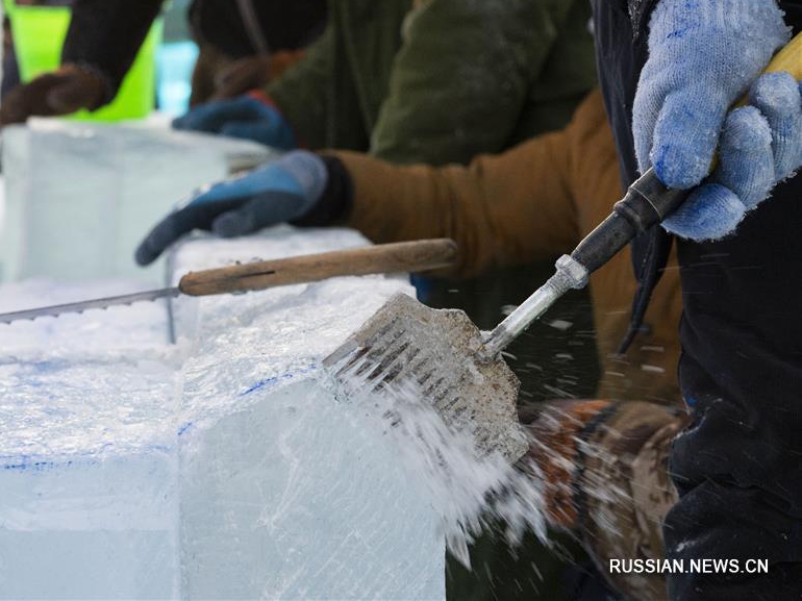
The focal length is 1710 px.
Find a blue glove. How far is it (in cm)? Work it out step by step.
Location: (244, 203)
Edges: (135, 251), (325, 170)
Size in pixels = sqrt((325 - 135)^2 + (251 - 170)^2) = 207 px
True size ≈ 20.7 cm
Distance = focal length * true size / size in pixels = 1710 * 20.7 / 207 = 171.0 cm
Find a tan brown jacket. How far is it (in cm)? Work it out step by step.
Location: (532, 229)
Edges: (332, 151), (676, 323)
Size in pixels = sqrt((676 - 332)^2 + (323 - 151)^2) = 385 px
True size ≈ 41.0 cm
Distance = focal length * true size / size in pixels = 1710 * 41.0 / 385 = 182.1 cm
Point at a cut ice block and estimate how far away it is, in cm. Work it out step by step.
Location: (100, 193)
Edges: (6, 224), (260, 145)
Size in pixels = sqrt((260 - 6)^2 + (224 - 145)^2) = 266 px
True size ≈ 32.7 cm
Distance = focal length * true size / size in pixels = 1710 * 32.7 / 266 = 210.2 cm
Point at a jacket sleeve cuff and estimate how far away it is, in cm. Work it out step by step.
Location: (330, 198)
Edges: (318, 226), (343, 163)
Size in pixels = sqrt((343 - 318)^2 + (226 - 163)^2) = 68 px
True size ≈ 7.1 cm
Distance = focal length * true size / size in pixels = 1710 * 7.1 / 68 = 178.5 cm
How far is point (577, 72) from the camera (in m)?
2.035
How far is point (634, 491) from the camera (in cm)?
143.6
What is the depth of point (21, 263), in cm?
205.9
